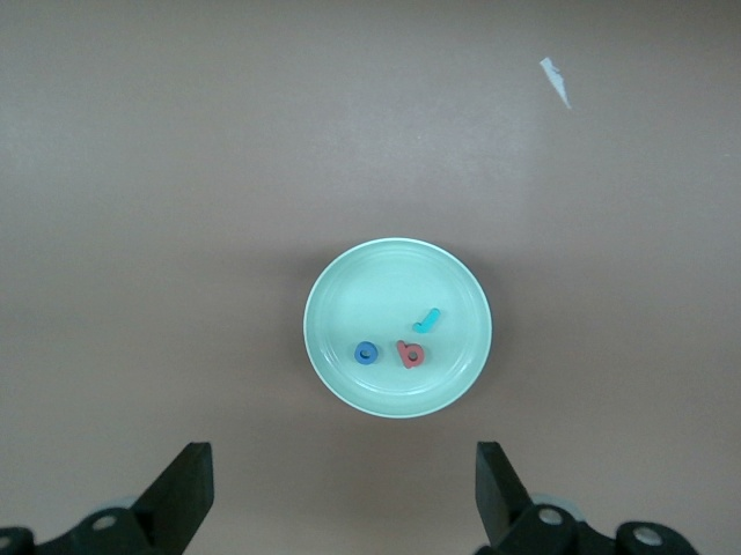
Operator: From the wrist cam's point of view, where is the green plate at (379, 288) relative to the gripper's aim, horizontally and vertically in centimetres? Round it. Don't use digits.
Robot: Two centimetres to the right, three centimetres up.
Operator: How much farther forward along the gripper's pointing direction is the green plate than the fingertips in centimetres? Round it. Don't use digits.
Robot: Thirty-three centimetres.
